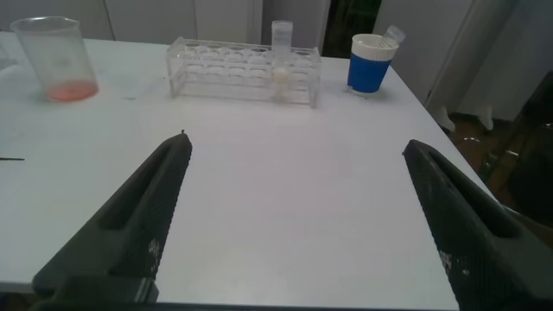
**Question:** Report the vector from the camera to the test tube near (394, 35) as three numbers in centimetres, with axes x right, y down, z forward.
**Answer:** (20.2, -20.6, 46.9)

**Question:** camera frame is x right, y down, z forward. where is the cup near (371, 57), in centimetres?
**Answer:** (16.0, -16.5, 45.7)

